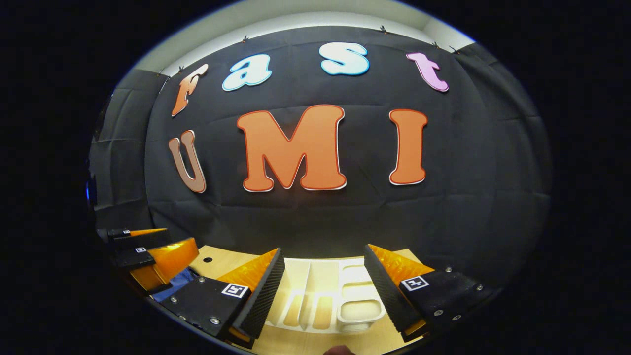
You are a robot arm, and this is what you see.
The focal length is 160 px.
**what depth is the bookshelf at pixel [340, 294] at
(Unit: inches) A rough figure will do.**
From the lens, the bookshelf at pixel [340, 294] is about 10 inches away.

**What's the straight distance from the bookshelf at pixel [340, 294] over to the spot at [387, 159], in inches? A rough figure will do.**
The straight-line distance between the bookshelf at pixel [340, 294] and the spot at [387, 159] is 18 inches.

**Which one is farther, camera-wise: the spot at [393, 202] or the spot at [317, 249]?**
Of the spot at [393, 202] and the spot at [317, 249], the one with the larger depth is the spot at [317, 249].

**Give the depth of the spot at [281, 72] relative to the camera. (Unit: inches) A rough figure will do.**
Along the camera's viewing axis, the spot at [281, 72] is 18 inches out.

